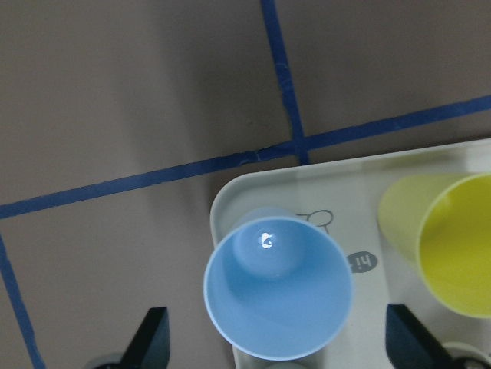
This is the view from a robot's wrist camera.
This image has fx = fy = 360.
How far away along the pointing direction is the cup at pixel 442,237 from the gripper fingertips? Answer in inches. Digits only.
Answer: 3.1
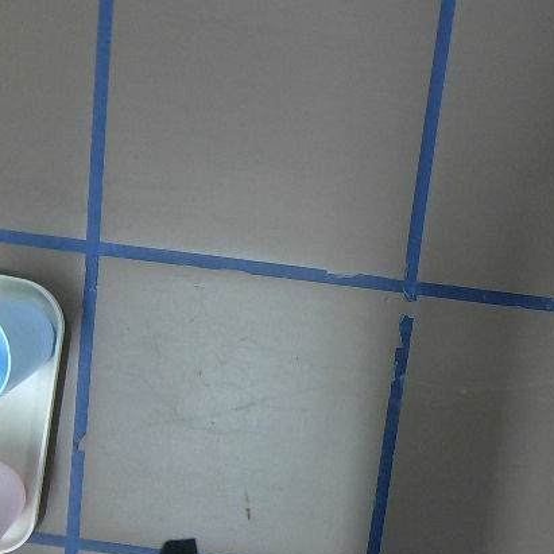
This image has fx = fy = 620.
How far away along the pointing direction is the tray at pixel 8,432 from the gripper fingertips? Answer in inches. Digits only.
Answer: 12.7
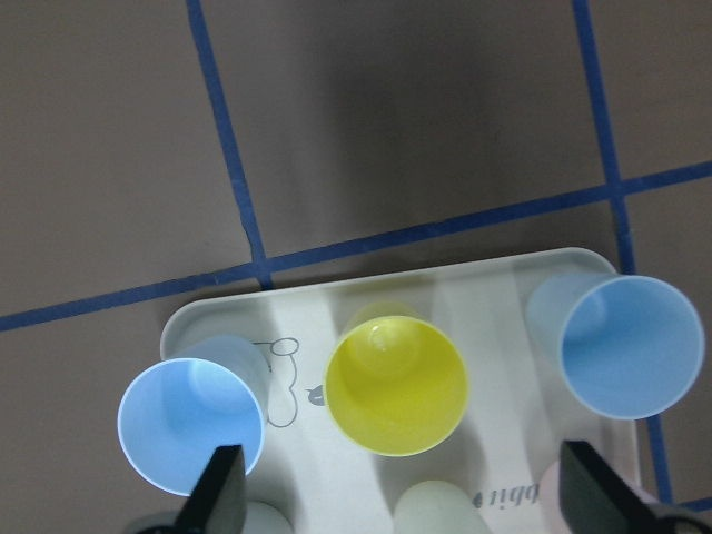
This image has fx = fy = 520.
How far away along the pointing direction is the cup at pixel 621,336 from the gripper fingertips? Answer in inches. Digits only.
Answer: 6.1
